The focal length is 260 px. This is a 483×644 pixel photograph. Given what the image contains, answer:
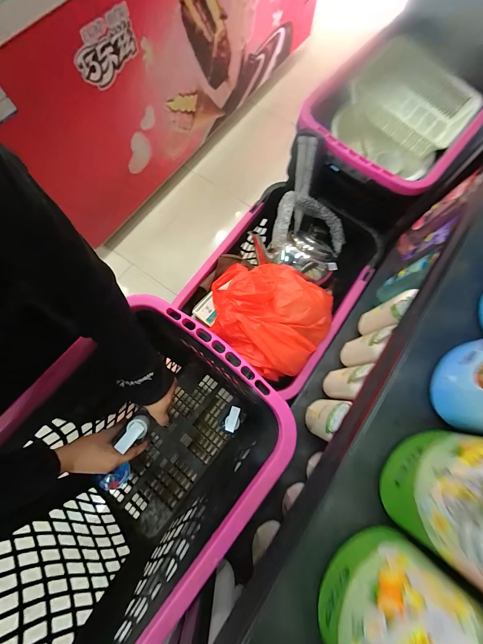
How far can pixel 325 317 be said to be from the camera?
0.608 metres

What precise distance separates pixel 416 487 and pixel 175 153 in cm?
142.8

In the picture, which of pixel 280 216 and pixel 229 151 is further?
pixel 229 151

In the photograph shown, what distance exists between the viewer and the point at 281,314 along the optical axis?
58.4 cm

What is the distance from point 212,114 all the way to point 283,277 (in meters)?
1.105

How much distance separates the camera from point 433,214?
0.549 m

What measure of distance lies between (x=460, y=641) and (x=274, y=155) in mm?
1543

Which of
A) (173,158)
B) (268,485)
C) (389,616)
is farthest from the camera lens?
(173,158)

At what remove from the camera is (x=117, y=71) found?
2.599 feet

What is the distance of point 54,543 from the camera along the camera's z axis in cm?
55.0

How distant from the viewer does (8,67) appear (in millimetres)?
689

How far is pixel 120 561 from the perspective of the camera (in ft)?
1.989

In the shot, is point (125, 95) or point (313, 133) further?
point (125, 95)

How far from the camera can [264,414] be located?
844mm

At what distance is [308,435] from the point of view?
57.2 centimetres

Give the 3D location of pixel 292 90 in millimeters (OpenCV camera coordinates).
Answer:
(261, -1198, 1320)

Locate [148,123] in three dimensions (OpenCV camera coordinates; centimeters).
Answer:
(-34.9, -74.2, 95.5)

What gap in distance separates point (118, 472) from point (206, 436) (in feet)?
0.886

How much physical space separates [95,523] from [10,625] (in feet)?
0.834

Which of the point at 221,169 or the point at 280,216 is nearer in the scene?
the point at 280,216

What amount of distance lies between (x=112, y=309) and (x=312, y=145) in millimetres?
582

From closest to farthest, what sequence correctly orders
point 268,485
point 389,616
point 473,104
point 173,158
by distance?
point 389,616
point 268,485
point 473,104
point 173,158

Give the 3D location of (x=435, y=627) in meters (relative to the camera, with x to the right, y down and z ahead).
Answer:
(0.100, 0.158, 0.132)
